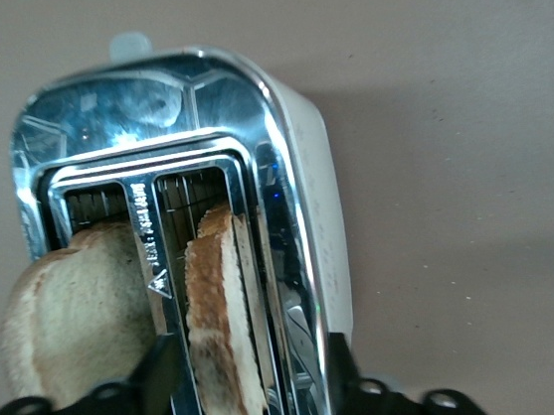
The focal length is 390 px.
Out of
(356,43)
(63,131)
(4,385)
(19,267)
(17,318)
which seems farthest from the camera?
(4,385)

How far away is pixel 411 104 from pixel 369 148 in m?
0.05

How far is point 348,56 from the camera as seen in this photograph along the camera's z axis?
32.1cm

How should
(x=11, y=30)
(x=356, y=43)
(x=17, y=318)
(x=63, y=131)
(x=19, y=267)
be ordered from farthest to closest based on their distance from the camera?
(x=19, y=267)
(x=11, y=30)
(x=356, y=43)
(x=63, y=131)
(x=17, y=318)

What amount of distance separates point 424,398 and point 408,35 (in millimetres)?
286

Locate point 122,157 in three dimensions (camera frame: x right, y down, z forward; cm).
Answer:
(-7.2, -2.3, 17.8)

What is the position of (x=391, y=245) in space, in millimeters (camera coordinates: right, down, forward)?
(101, 34, 341)

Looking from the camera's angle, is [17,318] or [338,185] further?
[338,185]

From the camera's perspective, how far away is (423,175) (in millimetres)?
325

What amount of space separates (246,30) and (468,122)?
203mm

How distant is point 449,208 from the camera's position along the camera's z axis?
0.33 meters

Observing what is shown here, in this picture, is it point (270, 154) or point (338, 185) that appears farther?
point (338, 185)

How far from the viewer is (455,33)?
0.30 meters

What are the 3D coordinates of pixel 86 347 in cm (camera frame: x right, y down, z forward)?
(-8.6, 6.4, 17.3)

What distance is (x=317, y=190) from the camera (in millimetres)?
210

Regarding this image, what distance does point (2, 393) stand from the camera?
0.47 meters

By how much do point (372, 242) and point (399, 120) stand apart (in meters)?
0.11

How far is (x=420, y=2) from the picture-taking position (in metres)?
0.30

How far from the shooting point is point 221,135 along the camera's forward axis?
166 millimetres

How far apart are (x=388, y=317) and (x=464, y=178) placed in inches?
5.53

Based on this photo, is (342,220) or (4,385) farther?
(4,385)

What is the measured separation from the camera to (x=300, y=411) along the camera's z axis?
185mm

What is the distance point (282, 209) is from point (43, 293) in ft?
0.35
